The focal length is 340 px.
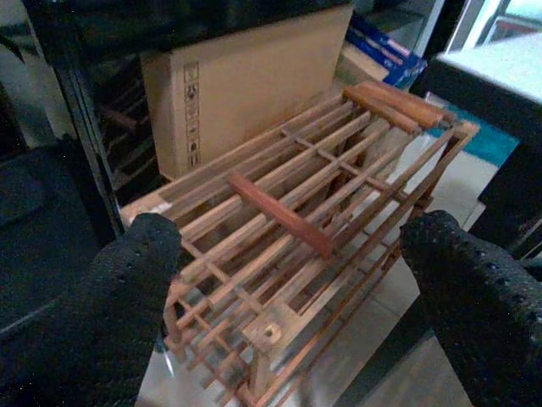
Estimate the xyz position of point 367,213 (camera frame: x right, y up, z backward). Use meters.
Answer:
(0.120, -0.018, -0.434)

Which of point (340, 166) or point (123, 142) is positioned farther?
point (340, 166)

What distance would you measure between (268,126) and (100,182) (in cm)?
32.4

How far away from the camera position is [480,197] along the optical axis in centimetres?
22.1

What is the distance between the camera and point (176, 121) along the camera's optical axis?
442 millimetres

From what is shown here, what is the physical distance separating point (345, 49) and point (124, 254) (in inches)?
32.40

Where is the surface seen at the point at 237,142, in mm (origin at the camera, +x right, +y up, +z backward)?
(-58, 95, -574)

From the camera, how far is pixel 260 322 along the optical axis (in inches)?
12.26

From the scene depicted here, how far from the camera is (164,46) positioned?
362mm

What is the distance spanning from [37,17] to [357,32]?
744 mm

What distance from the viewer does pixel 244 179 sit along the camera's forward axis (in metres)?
0.421

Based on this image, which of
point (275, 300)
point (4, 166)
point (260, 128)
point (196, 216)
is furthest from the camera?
point (4, 166)

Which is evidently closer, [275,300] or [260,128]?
[275,300]

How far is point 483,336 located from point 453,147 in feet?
1.999

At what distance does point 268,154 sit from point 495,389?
451 mm

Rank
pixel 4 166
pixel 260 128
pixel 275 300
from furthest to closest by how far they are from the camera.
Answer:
1. pixel 4 166
2. pixel 260 128
3. pixel 275 300

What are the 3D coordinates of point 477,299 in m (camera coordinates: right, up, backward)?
(0.042, -0.021, -0.071)

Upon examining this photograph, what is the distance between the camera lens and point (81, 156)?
0.370m

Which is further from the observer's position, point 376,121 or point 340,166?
point 376,121

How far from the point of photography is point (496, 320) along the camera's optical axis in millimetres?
65

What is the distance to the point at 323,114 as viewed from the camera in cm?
61.5

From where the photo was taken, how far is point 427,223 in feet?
0.308

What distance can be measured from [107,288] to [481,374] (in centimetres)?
7.6
